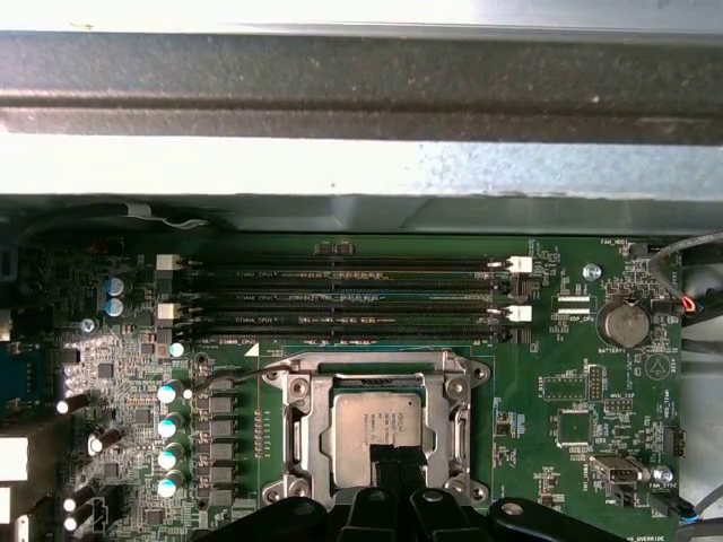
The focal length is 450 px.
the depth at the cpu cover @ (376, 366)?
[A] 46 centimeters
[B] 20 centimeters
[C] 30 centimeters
B
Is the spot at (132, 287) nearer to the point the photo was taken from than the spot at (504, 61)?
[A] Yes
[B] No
B
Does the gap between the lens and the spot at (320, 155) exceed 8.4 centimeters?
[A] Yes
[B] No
B
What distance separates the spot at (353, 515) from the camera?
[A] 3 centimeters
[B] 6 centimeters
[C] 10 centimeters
C
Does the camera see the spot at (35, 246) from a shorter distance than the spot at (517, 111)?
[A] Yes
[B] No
B
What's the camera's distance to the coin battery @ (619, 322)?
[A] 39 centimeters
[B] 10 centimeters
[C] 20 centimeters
C
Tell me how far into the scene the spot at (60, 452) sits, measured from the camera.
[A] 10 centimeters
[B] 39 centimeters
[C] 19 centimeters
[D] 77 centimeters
C
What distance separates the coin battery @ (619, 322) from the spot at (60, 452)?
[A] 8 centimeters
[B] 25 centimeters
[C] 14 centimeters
B
